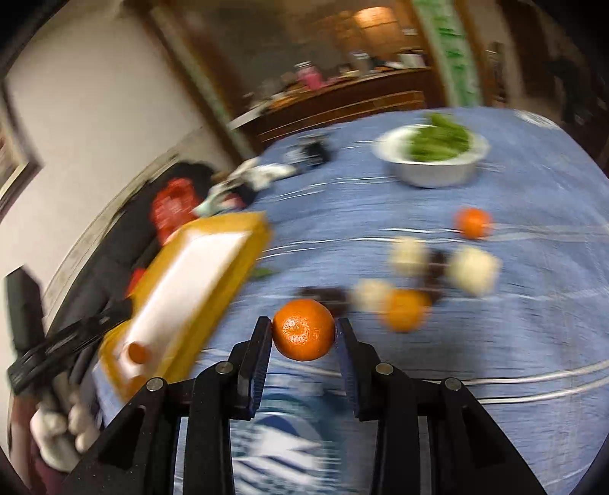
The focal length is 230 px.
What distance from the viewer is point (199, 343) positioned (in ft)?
0.76

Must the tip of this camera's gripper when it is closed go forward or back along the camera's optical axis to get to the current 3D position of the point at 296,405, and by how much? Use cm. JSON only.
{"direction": "forward", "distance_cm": 3.2}

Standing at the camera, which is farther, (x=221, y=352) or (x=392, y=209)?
(x=392, y=209)

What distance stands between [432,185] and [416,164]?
1.72 inches

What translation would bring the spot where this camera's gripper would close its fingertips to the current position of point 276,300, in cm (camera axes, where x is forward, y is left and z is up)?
(11.2, 2.7, -0.3)

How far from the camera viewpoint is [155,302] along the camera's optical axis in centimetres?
36.7

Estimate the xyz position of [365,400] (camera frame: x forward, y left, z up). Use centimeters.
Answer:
(6.3, -2.0, -4.4)

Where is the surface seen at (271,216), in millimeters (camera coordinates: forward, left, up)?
(376, 49, 75)

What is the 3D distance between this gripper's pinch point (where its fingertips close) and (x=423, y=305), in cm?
9.0

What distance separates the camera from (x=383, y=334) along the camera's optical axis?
0.17m

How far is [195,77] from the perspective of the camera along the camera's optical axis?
1.15m

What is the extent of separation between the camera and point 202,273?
0.35 metres

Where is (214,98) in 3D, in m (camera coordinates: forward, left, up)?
(1.274, 0.611, 1.166)

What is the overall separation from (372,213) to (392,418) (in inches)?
9.86

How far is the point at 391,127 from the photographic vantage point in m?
0.42

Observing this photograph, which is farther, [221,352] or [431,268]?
[221,352]

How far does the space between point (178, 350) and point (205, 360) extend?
34 millimetres

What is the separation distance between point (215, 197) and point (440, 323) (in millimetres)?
467

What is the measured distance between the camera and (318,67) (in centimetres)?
97.7

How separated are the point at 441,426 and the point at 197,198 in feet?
3.29

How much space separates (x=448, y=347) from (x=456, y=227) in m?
0.13

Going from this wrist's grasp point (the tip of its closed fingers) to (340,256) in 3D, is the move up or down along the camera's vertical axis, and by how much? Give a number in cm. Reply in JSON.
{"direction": "up", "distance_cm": 4.3}

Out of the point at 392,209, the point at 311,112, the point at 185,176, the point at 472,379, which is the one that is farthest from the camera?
the point at 185,176

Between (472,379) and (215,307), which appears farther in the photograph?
(215,307)

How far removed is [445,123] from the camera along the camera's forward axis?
21.2 cm

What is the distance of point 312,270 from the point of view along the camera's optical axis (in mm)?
247

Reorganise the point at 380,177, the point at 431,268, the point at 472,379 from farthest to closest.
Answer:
the point at 380,177, the point at 431,268, the point at 472,379
